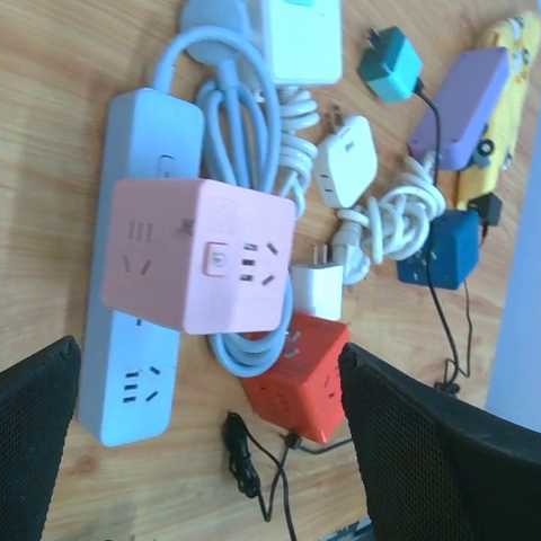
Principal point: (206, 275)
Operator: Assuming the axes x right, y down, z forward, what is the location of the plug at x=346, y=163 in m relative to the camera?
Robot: (0.107, -0.086, 0.373)
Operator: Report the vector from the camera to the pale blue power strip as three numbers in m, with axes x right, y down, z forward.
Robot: (-0.024, -0.072, 0.230)
